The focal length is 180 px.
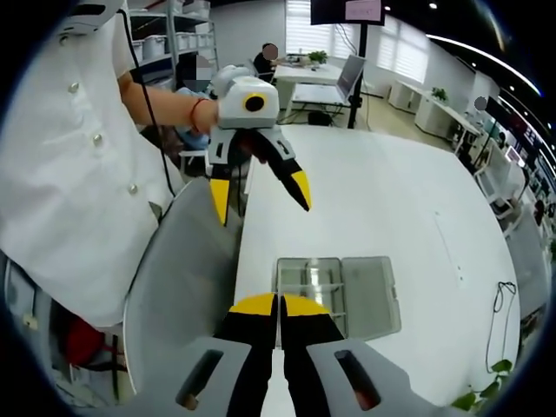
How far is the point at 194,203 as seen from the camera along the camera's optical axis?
1.021ft

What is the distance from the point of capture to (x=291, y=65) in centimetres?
227.2

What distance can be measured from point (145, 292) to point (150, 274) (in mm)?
29

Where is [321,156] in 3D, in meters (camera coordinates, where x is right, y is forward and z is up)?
(0.147, 0.590, 0.188)

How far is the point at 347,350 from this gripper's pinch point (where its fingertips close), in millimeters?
79

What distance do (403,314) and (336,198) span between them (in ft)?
1.11

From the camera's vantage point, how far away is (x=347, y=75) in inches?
27.54

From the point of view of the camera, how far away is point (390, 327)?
244 mm

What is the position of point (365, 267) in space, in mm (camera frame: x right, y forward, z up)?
(172, 324, -109)

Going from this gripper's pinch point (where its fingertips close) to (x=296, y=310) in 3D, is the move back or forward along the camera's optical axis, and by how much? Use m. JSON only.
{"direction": "back", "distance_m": 0.039}

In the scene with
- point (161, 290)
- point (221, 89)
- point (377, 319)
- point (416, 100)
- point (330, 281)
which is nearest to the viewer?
point (221, 89)

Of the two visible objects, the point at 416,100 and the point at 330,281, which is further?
the point at 416,100

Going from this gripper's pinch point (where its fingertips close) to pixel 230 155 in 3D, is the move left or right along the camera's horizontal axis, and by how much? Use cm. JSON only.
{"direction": "left", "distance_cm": 6.3}

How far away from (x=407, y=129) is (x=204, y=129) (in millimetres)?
3770

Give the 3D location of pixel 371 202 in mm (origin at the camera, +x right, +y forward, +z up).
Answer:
(258, 463, 26)

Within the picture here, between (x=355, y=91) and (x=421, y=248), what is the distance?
0.81 m

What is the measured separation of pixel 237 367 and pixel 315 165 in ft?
1.87

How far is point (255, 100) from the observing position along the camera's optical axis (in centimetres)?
18.4

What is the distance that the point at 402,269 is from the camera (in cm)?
33.8

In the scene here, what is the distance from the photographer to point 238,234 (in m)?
0.42

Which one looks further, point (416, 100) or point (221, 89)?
point (416, 100)

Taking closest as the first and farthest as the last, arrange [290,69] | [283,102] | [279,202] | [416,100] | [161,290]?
1. [161,290]
2. [279,202]
3. [290,69]
4. [283,102]
5. [416,100]

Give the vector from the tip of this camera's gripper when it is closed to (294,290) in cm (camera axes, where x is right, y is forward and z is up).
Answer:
(2.5, 19.8, -8.6)

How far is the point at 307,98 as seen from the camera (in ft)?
2.33

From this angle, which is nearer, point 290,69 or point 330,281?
point 330,281

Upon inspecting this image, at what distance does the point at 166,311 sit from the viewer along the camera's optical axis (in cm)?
21.5

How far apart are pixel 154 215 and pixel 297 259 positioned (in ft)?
0.82
